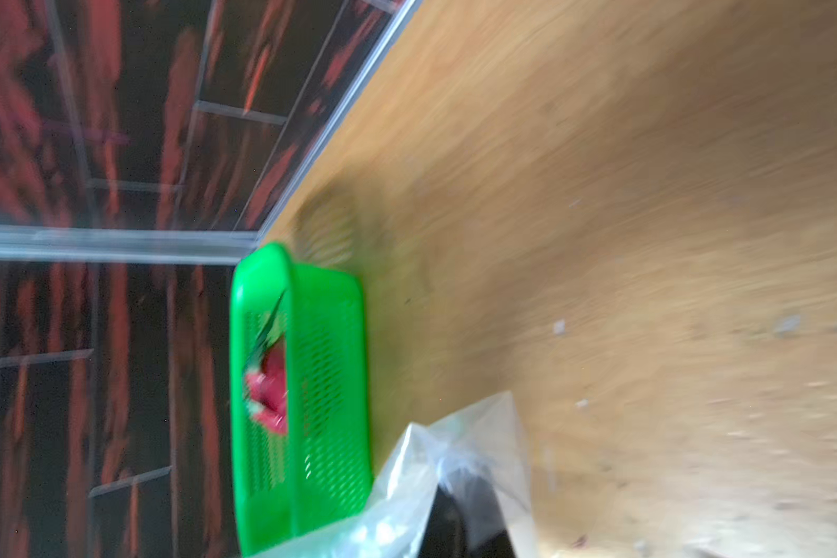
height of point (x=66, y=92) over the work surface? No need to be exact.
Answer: 26 cm.
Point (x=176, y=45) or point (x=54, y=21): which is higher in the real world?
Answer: Point (x=54, y=21).
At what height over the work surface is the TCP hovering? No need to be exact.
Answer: 14 cm.
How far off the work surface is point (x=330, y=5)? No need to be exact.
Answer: 5 cm.
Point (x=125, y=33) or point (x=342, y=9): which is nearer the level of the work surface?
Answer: Point (x=342, y=9).
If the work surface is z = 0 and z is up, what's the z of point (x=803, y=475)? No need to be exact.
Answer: 0 cm.
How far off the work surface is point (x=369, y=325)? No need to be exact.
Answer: 0 cm.
